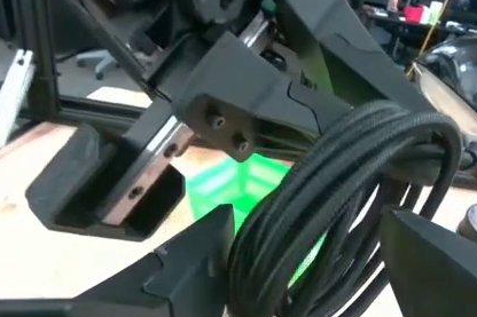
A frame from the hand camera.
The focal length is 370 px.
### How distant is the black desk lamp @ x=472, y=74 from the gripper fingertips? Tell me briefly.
From the fingertips, the distance to the black desk lamp @ x=472, y=74 comes to 328 millimeters.

